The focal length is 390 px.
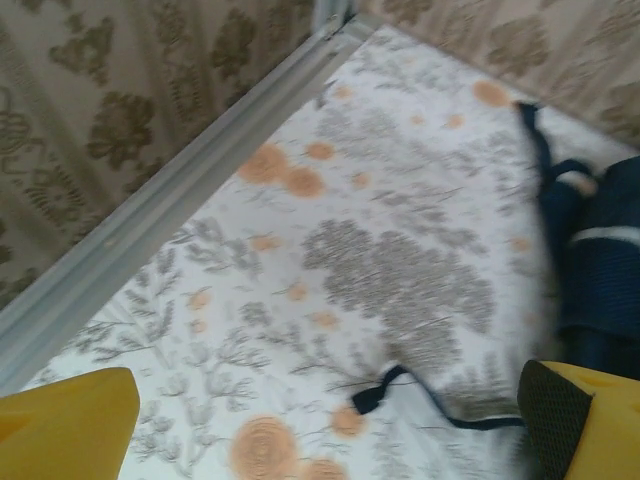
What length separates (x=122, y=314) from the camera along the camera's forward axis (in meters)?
0.26

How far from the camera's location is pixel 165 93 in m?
0.33

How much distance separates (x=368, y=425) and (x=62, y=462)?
8.36 inches

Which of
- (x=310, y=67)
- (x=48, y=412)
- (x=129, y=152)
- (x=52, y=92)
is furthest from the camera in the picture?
(x=310, y=67)

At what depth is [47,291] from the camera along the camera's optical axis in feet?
0.87

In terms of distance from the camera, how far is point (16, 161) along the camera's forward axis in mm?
242

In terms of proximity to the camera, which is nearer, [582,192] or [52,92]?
[52,92]

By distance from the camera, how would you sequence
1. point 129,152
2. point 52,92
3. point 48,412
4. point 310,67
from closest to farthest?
point 48,412 < point 52,92 < point 129,152 < point 310,67

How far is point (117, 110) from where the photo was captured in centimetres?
29.0

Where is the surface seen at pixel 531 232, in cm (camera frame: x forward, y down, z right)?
(34.1, -0.7, 18.3)

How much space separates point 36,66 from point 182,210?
0.13 metres

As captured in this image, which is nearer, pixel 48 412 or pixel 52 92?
pixel 48 412

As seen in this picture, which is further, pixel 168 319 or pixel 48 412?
pixel 168 319

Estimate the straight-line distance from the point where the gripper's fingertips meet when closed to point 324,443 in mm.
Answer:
175

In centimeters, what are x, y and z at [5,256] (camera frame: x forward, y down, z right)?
(27.0, 1.1, -22.3)

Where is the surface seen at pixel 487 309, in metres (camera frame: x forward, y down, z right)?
(0.300, 0.053, 0.127)

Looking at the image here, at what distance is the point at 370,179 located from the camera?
34.4 cm

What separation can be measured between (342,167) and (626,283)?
0.22 meters

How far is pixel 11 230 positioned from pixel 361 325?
0.25 m

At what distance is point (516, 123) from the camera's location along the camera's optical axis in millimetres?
405

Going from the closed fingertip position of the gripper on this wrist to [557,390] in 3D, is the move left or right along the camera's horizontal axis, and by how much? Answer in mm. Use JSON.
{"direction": "right", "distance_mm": 47}

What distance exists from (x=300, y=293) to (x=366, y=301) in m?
0.05

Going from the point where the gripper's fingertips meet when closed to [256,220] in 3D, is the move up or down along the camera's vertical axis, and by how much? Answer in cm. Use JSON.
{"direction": "up", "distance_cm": 5.0}

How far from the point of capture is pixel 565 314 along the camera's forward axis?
0.860 ft

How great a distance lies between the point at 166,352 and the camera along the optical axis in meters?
0.26

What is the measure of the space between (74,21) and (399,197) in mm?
258

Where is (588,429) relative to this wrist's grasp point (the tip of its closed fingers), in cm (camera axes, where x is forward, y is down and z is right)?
(-2.2, 0.1, 4.7)
